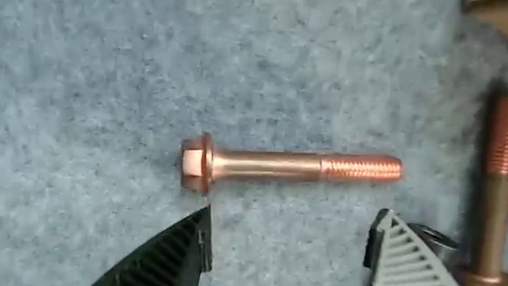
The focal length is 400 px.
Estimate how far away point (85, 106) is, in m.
0.13
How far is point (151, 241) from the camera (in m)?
0.11
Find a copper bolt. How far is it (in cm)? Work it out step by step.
Location: (207, 165)
Edge pixels: (182, 163), (400, 163)
Span in pixels = 400 - 182 = 218 px
Real span ~ 7.3 cm
Depth = focal length * real span / span in pixels = 400 * 7.3 / 218 = 13.4 cm
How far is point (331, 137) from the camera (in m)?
0.14
